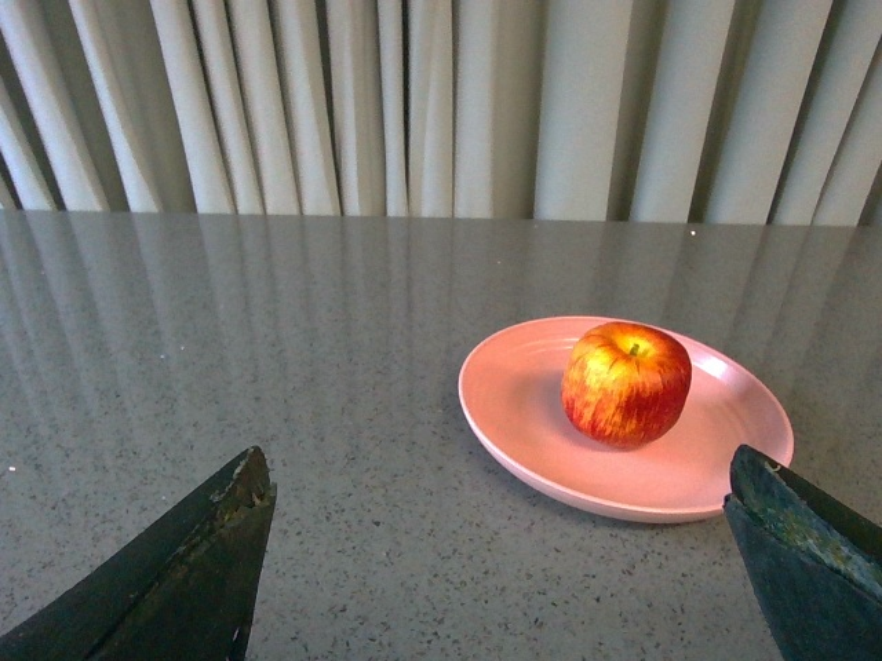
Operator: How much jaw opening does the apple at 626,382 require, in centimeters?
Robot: 6.7 centimeters.
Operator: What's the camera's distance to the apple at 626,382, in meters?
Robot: 0.292 meters.
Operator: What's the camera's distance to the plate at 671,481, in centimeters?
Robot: 30.5 centimeters.
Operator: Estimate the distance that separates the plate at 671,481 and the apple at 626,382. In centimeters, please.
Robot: 6.5 centimeters.
